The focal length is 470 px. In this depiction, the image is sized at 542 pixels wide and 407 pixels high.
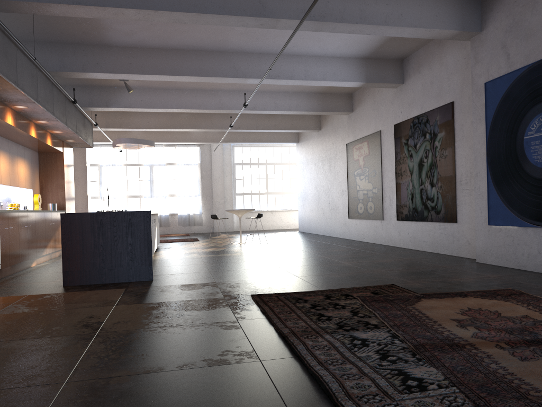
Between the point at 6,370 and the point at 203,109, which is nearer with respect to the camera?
the point at 6,370

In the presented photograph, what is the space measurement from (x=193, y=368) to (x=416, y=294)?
8.82 ft

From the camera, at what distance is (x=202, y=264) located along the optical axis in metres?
8.22

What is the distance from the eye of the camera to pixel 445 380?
2416mm

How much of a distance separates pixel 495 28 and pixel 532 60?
0.95m

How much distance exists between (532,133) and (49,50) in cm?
790

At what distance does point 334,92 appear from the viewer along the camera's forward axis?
40.9ft

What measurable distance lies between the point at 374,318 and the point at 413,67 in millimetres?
7054

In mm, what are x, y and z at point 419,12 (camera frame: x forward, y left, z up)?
(6773, -1862, 2898)

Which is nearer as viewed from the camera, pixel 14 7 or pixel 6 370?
pixel 6 370

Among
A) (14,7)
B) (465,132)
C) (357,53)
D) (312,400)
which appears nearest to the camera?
(312,400)

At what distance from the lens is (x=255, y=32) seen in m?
8.04

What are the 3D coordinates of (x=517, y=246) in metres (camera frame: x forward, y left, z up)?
(6.42, -3.10, -0.45)

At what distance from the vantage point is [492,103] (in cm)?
681

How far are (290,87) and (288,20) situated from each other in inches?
215

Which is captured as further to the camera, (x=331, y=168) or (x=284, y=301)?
(x=331, y=168)

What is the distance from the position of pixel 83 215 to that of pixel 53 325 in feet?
8.28

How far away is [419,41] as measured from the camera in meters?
8.75

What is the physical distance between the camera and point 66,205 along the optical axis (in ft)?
37.3

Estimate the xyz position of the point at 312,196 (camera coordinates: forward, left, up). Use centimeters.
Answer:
(1669, -77, 62)

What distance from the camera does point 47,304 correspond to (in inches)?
193

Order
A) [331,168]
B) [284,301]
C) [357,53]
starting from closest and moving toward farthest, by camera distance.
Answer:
[284,301] < [357,53] < [331,168]

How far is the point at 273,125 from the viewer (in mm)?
15118
